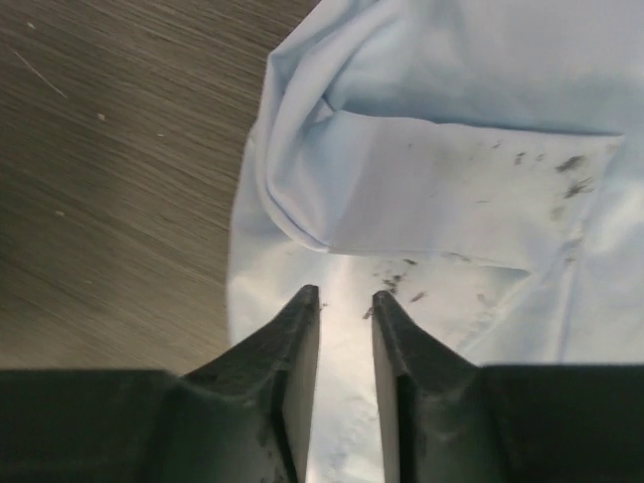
- Let me know the depth of point (496, 102). Measure in mm. No need to be exact.
- about 165 millimetres
- Compute the depth difference, point (6, 249) minus point (301, 149). Measure in mm. No need to be exact.
- about 105 millimetres
- From this vantage point, how far off is point (371, 287) (mm)? No need to be exact.
- about 208 millimetres
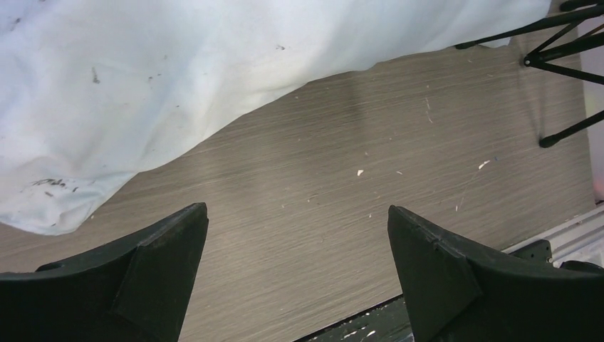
- Let me know the depth of point (69, 42). Measure in mm. No need to be exact.
- about 181 millimetres
- From this vantage point, how far off is point (459, 170) (mm)? No need to be exact.
- about 482 millimetres
